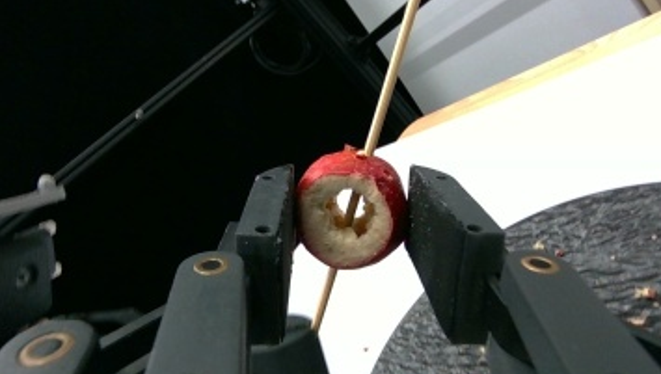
**Question:** Depth check: is pixel (174, 231) in front of pixel (36, 280) from the camera's point of view? Yes or no?
**Answer:** no

**Question:** What's the camera depth reading for pixel (339, 164)? Tell me briefly.
**Answer:** Roughly 10.2 centimetres from the viewpoint.

**Question:** Depth to pixel (80, 8), please. Tell me briefly.
**Answer:** 112.8 centimetres, roughly.

**Question:** Tell me the distance between pixel (472, 25) and pixel (36, 280). Tell me briefly.
**Answer:** Just about 154.3 centimetres.

**Question:** Camera distance of pixel (472, 25)? Tell me briefly.
**Answer:** 142.4 centimetres or so.

**Question:** How far does the camera sit from pixel (6, 45)? Answer in a sentence.
**Answer:** I'd estimate 103.1 centimetres.

